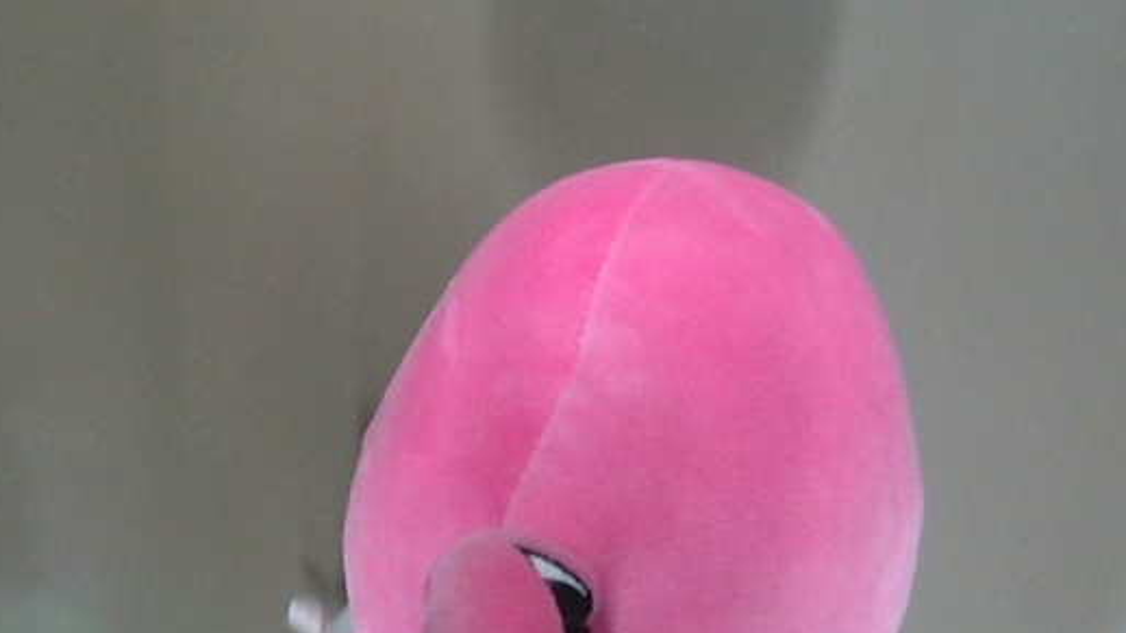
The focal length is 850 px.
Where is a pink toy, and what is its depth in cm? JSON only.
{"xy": [646, 392], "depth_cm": 16.9}
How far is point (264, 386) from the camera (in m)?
0.53
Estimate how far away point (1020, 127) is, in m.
0.40
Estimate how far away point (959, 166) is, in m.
0.41
